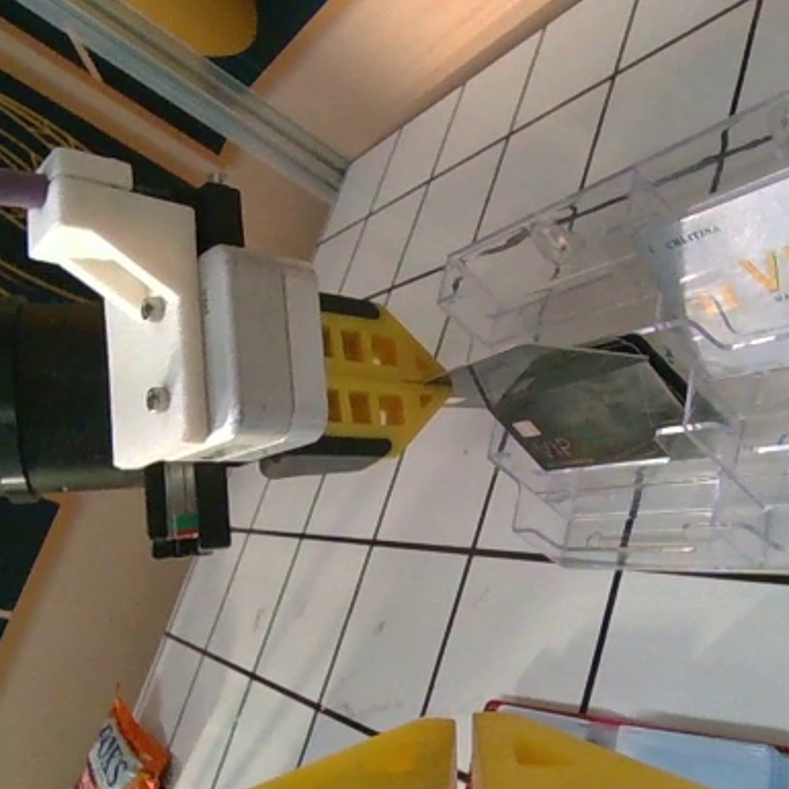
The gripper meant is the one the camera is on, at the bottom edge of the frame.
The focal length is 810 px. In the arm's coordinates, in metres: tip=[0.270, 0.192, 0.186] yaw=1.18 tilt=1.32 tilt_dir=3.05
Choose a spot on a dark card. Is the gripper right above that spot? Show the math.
Dark card: at (580, 400)
Spot straight below the gripper: right of the image
Error right in the image ≈ -0.055 m
Error up in the image ≈ 0.174 m
Image right, in the arm's axes = (cos(yaw), sin(yaw)) = (cos(1.18), sin(1.18)) = (0.381, 0.925)
Image up, in the arm's axes = (-sin(yaw), cos(yaw)) = (-0.925, 0.381)
Move = error right · image right + error up · image up = -0.055 · (0.381, 0.925) + 0.174 · (-0.925, 0.381) = (-0.182, 0.015) m
Target = tip + move = (0.270, 0.192) + (-0.182, 0.015) = (0.088, 0.207) m
Distance to move = √((-0.182)² + 0.015²) = 0.183 m
Lined up (within 0.02 m)? 0.183 ≥ 0.02, so no
